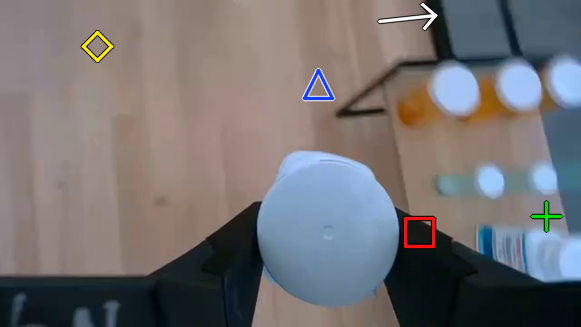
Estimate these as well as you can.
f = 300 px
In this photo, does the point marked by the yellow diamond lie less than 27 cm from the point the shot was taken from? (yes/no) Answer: no
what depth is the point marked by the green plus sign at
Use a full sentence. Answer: The distance between the lens and the point marked by the green plus sign is 34.0 cm.
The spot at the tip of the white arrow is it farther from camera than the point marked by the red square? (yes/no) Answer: yes
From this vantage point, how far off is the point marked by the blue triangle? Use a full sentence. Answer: In camera coordinates, the point marked by the blue triangle has a depth of 46.5 cm.
